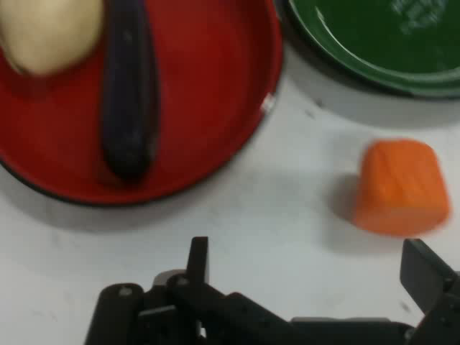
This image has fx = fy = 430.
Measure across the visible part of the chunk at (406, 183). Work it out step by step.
Real span ≈ 6.6 cm
Opposite edges: (397, 235), (414, 140)
Span in the image = √((414 - 397)² + (235 - 140)²) = 97 px
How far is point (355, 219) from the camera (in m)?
0.293
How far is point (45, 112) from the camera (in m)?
0.354
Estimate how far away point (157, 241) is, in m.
0.317
